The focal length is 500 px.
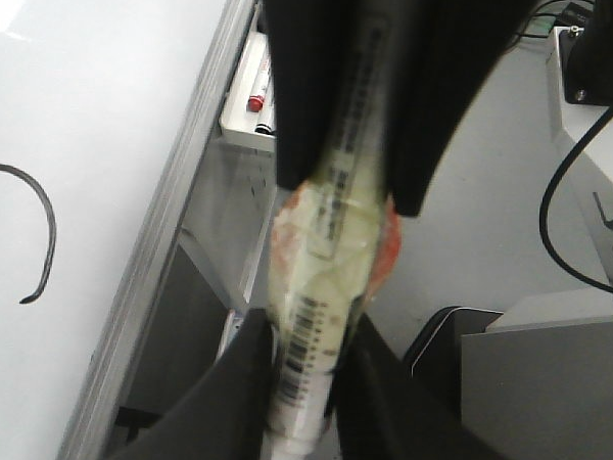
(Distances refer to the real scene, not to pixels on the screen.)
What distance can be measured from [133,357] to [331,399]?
17.8 centimetres

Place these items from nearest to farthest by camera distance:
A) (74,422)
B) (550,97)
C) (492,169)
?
(74,422), (550,97), (492,169)

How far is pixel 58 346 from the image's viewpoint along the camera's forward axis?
0.235m

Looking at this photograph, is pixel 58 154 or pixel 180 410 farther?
pixel 58 154

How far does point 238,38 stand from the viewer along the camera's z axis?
333 millimetres

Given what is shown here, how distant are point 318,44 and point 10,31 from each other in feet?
0.719

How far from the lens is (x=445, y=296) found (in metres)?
1.118

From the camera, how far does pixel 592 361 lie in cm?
55.3

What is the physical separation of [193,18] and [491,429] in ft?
2.206

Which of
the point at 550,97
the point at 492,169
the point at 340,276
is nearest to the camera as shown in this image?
the point at 340,276

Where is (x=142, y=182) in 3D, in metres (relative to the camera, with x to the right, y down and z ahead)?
(-0.090, -0.026, 0.276)

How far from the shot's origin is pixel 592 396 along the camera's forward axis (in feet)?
1.783

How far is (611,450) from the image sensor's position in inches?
19.95

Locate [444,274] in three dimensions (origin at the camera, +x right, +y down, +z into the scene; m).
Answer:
(0.311, 0.099, 1.138)

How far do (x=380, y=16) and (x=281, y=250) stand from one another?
0.047 metres

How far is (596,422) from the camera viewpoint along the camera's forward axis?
0.533m

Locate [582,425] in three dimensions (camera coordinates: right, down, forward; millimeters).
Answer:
(294, 207, 551)

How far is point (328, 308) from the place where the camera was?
0.094 meters

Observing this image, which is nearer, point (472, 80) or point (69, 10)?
point (472, 80)

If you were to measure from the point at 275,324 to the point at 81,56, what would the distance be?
0.215 meters

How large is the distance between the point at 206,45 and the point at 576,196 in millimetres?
335

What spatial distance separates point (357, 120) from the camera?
0.271 ft

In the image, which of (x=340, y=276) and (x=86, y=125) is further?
(x=86, y=125)
